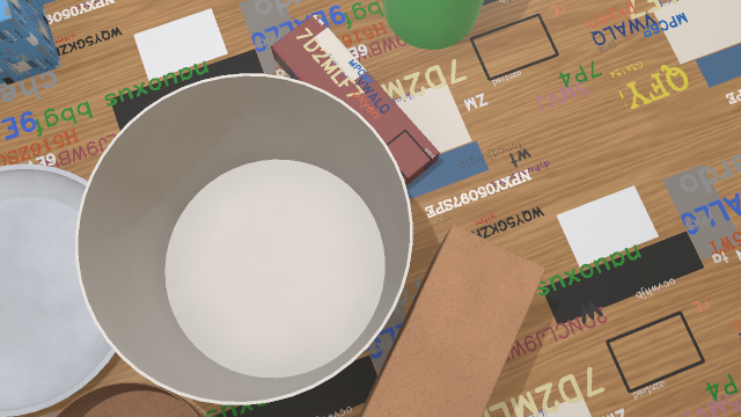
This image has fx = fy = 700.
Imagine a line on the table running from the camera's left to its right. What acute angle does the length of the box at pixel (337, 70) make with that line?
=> 50°.
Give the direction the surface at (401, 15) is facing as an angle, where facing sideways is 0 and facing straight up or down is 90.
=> 2°.
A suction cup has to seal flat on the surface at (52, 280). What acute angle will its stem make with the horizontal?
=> 90°.
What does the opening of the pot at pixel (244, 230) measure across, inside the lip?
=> 202 mm.
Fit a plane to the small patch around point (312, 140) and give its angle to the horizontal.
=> 84°.
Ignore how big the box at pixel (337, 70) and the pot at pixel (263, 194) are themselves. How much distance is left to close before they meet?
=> 17 mm.
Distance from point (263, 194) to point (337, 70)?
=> 121 mm.
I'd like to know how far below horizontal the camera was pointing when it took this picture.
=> 77°.
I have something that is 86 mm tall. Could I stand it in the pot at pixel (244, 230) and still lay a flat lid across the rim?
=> Yes.
